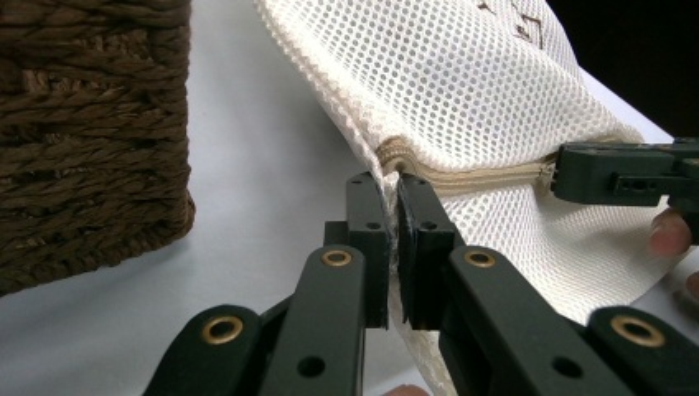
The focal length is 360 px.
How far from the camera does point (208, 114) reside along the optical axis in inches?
6.37

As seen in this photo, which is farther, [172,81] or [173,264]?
[173,264]

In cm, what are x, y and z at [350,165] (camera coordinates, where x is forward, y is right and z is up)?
(17.1, 0.0, 1.6)

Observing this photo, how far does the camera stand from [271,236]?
135mm

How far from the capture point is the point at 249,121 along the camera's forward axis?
0.551 feet

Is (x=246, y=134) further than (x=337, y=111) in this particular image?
Yes

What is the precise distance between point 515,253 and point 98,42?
0.493 feet

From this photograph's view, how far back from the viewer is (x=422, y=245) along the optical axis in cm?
7.7

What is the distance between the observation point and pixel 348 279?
0.065 metres

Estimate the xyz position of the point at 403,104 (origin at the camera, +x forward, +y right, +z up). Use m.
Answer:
(0.134, 0.020, 0.035)

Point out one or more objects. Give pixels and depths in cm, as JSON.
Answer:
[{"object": "tan zipper", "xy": [485, 175], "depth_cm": 14.7}]

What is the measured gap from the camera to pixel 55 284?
0.102 m

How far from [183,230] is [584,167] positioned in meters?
0.159

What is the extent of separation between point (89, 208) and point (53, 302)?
0.034 m

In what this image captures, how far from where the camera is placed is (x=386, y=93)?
0.438 feet

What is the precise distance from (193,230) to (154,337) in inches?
1.47

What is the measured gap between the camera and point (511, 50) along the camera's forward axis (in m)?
0.149
